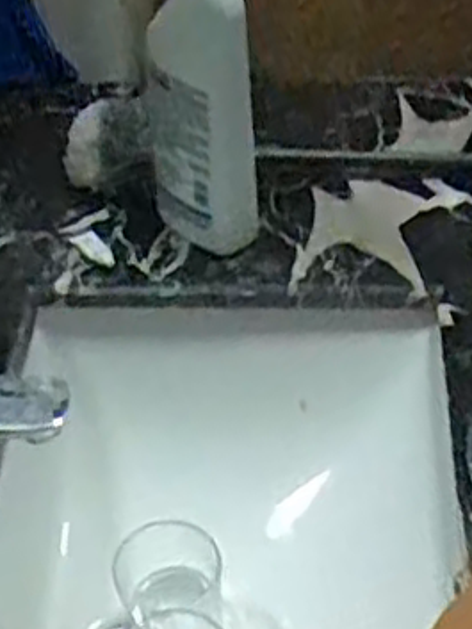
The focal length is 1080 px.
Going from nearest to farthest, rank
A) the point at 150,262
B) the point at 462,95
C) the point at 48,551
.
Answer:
the point at 48,551 → the point at 150,262 → the point at 462,95

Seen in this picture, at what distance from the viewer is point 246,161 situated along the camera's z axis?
0.785 metres

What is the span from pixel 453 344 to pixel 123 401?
22.9cm

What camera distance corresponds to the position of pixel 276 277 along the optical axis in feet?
2.574

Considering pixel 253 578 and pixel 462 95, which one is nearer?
pixel 253 578

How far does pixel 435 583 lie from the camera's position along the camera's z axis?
72.6 cm

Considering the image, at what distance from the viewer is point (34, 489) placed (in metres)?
0.723

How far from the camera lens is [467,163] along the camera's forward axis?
88.9cm

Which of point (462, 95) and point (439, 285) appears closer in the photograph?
point (439, 285)

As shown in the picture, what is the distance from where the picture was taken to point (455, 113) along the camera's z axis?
93.6cm

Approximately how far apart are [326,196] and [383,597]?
0.309 m

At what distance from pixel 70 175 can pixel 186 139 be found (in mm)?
125

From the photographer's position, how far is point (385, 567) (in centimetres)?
73.7

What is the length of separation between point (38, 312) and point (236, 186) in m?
0.168

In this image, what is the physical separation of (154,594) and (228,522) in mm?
71

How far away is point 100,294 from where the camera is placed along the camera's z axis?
0.784 m

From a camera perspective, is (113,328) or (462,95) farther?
(462,95)

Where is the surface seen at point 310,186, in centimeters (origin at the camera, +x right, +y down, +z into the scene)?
(5.7, -9.7, 84.9)

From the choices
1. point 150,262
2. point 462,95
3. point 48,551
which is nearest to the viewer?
point 48,551

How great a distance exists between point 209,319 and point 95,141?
0.568 ft

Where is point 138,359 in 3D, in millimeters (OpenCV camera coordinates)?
(-68, 31, 752)

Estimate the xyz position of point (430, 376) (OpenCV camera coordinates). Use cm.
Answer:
(13.8, 4.5, 77.2)

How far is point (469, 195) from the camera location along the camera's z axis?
85.7cm
